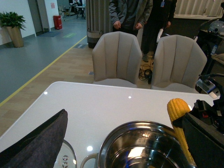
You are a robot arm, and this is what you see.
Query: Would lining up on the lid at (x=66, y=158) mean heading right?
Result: Nope.
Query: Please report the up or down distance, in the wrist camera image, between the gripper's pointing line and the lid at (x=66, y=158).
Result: Down 34.7 centimetres.
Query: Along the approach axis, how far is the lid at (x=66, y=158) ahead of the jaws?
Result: Around 18.9 centimetres.
